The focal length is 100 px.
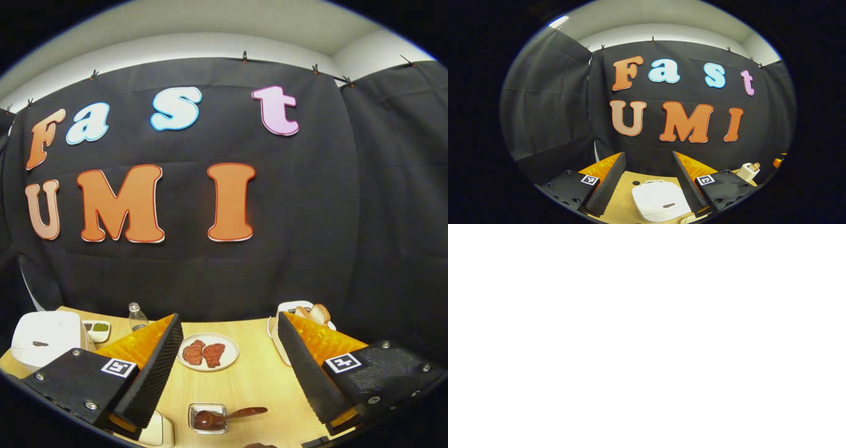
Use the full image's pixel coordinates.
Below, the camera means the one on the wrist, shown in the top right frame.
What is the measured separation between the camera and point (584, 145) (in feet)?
2.316

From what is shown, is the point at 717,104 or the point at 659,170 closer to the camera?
the point at 717,104

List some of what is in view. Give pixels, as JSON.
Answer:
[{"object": "white chopstick holder", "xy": [747, 171]}, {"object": "wooden table", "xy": [622, 202]}, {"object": "white rice cooker", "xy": [659, 201]}]

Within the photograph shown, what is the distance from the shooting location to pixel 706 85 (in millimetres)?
594

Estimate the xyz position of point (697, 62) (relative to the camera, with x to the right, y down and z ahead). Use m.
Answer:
(0.390, -0.439, 0.597)

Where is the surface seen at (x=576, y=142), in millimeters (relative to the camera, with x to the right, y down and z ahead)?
(-564, 262, 621)

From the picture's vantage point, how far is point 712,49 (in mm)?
550

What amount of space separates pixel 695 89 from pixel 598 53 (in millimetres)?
1003

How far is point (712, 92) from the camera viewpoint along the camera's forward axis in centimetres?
58.5

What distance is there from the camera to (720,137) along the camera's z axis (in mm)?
579

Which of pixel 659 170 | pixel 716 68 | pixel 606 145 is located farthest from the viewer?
pixel 606 145

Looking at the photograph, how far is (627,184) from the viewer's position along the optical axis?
551mm

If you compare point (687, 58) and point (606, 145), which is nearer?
point (687, 58)

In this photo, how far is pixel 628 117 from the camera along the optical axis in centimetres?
74.6

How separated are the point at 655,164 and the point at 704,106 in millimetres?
624

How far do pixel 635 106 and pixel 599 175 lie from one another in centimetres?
65.7

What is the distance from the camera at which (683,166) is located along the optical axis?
0.100 m

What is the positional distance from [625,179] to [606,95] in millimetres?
824
